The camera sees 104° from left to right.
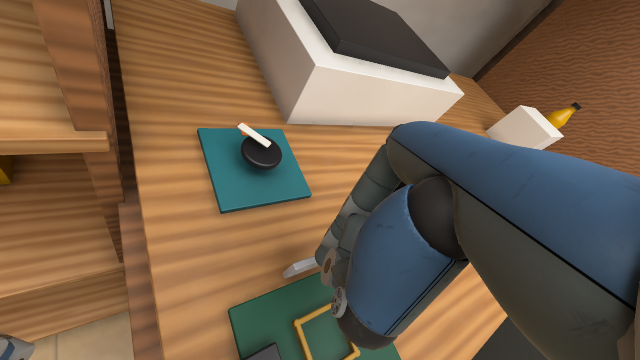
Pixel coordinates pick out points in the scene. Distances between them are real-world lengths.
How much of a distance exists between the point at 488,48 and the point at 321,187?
77.88 inches

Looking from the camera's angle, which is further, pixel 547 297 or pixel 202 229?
pixel 202 229

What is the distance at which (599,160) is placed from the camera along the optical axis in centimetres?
113.2

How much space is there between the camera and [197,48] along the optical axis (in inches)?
19.17

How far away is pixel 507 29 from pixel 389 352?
6.958 feet

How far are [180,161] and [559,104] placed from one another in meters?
1.631

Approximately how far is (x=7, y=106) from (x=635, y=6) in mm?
1834

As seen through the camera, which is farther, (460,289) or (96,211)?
(96,211)

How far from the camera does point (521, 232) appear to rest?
0.235ft

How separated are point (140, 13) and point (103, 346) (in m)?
0.925

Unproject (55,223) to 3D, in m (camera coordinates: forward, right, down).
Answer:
(0.516, -0.538, 0.088)

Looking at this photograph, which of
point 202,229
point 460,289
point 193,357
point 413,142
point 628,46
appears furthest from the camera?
point 628,46

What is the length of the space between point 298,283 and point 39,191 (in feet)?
2.015

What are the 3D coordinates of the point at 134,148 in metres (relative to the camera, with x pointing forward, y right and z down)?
(0.321, -0.235, -0.040)

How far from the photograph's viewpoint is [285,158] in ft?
1.366

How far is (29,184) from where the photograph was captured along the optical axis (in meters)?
0.532

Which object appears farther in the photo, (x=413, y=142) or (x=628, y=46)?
(x=628, y=46)

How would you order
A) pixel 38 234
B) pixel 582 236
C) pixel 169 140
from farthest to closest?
pixel 38 234 > pixel 169 140 > pixel 582 236

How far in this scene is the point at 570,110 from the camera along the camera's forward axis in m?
1.093

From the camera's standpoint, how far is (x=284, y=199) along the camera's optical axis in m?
0.370

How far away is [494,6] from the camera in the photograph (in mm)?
1418

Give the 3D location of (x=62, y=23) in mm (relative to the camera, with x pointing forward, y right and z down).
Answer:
(176, -179, -109)

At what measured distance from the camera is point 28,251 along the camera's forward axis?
475 mm
